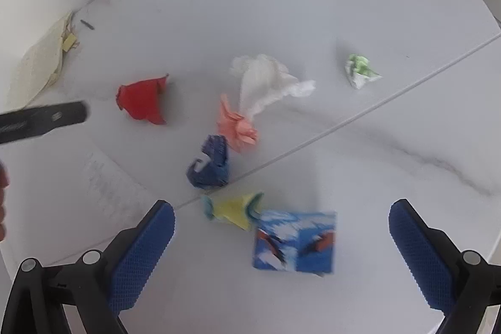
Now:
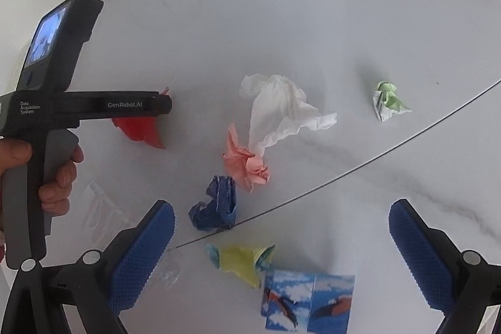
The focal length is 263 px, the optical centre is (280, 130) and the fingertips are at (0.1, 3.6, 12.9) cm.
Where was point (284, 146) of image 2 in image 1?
[270, 112]
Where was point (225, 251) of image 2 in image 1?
[219, 205]
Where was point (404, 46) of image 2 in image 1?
[376, 28]
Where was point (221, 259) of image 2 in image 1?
[215, 207]
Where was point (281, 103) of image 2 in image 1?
[267, 77]
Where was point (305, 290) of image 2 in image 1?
[291, 229]
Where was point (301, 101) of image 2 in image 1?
[284, 73]
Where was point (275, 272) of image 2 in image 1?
[263, 212]
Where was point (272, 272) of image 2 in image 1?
[261, 215]
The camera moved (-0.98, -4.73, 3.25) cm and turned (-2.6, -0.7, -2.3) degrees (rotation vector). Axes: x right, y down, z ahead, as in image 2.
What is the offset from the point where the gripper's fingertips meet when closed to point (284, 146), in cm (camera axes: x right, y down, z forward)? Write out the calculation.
Match in image 1: (270, 112)
Lens distortion: small
Corrected for the turn = (270, 112) rotated by (2.6, 0.7, 2.3) degrees = (274, 100)
Disparity in y = 100 - 146 = -46 px
Pixels from centre = 100 - 130 = -30 px
Depth = (focal length × move down - pixels from centre × move ahead) / disparity = (263 × (-4.73) - (-30) × 3.25) / (-46) = (-1243.99 - (-97.5)) / (-46) = -1146.49 / (-46) = 24.9 cm
Right of the camera = (x - centre x) × depth / focal length = (284 - 280) × 24.9 / 263 = 0.4 cm
Down from the camera = (y - centre y) × depth / focal length = (146 - 130) × 24.9 / 263 = 1.5 cm
From the fingertips = (right, down, depth) - fingertips = (0.4, 1.5, 24.9) - (0.1, 3.6, 12.9) = (0.3, -2.1, 12.0) cm
Would the fingertips close on that exact spot? no
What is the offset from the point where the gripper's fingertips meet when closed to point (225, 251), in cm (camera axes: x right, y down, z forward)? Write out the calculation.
Match in image 1: (219, 205)
Lens distortion: too large to triangulate
Estimated depth ≈ 20.2 cm
Right of the camera ≈ -4.7 cm
Down from the camera ≈ 10.2 cm
From the fingertips = (right, down, depth) - fingertips = (-4.7, 10.2, 20.2) - (0.1, 3.6, 12.9) = (-4.8, 6.6, 7.3) cm
Would the fingertips close on that exact spot? no
